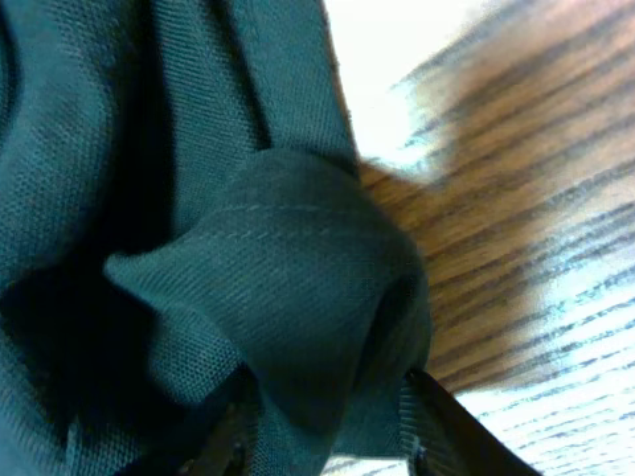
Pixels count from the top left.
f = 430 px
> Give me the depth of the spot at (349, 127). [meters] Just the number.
0.082
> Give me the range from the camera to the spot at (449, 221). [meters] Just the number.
0.083
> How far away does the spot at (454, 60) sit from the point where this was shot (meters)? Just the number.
0.073
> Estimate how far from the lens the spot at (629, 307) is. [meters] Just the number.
0.079
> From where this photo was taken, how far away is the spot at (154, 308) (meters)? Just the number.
0.097
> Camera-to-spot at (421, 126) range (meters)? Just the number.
0.078
